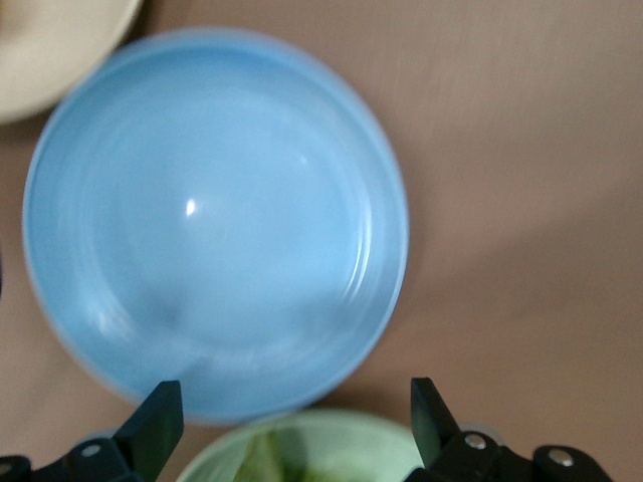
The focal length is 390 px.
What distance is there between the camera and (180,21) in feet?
0.684

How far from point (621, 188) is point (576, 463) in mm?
174

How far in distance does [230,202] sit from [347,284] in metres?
0.078

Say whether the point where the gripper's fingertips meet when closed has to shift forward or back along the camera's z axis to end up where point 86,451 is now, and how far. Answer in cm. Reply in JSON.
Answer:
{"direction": "back", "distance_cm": 6.3}

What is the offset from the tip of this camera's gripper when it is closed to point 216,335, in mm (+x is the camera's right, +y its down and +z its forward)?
(-51, -6, 59)

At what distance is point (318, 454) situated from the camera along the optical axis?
0.220m

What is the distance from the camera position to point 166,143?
20.7 centimetres

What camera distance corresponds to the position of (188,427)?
0.784 feet

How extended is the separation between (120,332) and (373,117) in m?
0.185

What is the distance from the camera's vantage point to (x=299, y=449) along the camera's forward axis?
22.1cm

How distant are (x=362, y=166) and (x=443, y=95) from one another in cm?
6.1

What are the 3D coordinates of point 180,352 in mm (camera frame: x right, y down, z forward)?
(-83, 64, 224)

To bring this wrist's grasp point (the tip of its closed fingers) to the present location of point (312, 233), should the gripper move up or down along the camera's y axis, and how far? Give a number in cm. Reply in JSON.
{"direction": "up", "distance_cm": 6.5}

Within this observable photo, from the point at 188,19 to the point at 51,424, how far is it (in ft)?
0.849

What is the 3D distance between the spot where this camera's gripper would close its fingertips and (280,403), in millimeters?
56

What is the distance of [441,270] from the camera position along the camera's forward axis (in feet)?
0.717

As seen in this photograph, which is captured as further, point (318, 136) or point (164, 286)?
point (164, 286)

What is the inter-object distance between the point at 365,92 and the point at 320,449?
199 mm

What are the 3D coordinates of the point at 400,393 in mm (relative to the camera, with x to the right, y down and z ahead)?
(45, 89, 229)

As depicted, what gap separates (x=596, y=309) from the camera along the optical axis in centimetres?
21.7

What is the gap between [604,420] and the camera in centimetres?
22.4

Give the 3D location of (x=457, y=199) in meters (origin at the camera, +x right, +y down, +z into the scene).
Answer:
(0.073, -0.024, 0.213)

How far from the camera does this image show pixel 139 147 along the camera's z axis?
208mm

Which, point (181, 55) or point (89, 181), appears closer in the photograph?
point (181, 55)

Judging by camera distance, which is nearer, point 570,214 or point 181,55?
point 181,55
